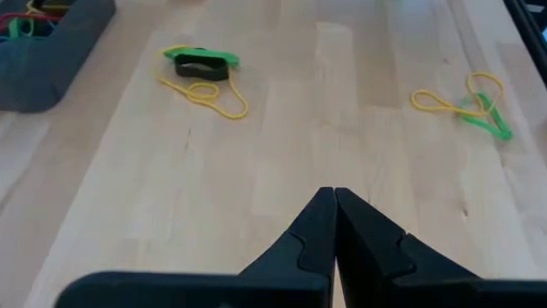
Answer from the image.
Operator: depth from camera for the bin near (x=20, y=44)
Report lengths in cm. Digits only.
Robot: 27.1
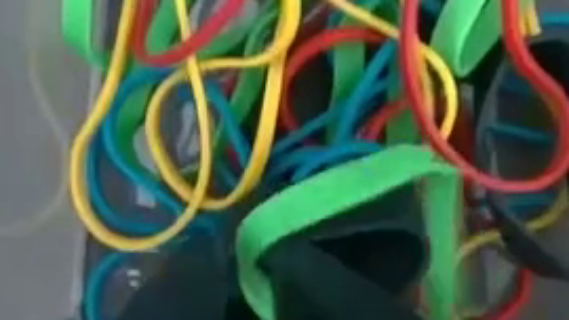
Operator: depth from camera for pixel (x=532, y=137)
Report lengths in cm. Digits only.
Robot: 15.6
